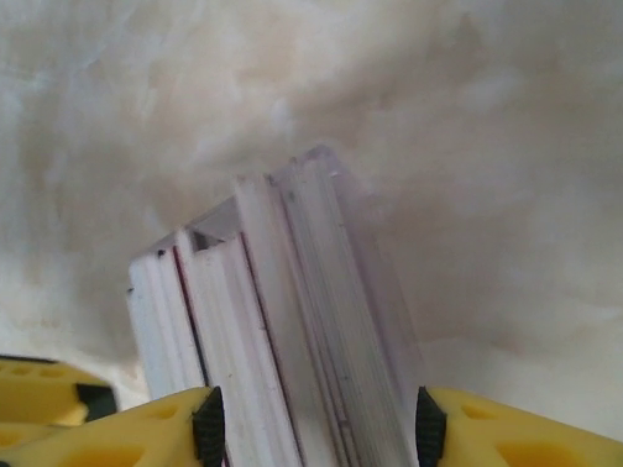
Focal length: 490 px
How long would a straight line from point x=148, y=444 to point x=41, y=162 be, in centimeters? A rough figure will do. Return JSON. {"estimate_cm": 27}
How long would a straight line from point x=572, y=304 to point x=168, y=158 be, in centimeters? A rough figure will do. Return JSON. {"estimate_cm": 18}
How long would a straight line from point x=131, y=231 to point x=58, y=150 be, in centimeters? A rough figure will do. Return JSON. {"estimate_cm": 8}
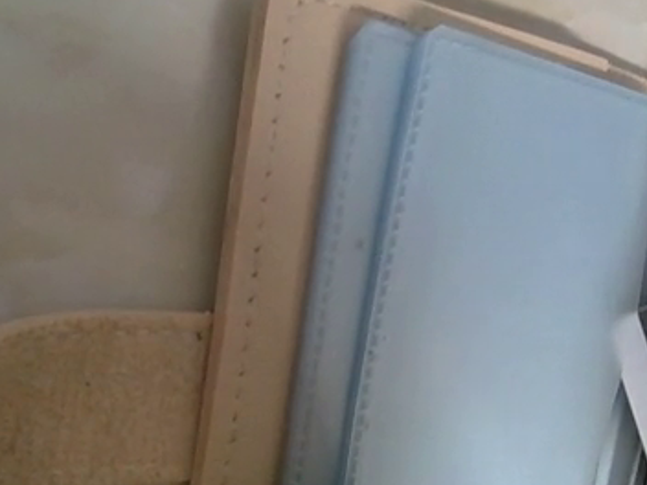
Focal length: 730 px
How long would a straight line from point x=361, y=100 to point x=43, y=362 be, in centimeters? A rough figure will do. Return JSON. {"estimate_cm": 5}
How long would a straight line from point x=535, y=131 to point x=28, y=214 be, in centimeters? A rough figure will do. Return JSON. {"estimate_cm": 7}
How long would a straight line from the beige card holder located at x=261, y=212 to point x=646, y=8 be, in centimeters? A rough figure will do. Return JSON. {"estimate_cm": 8}
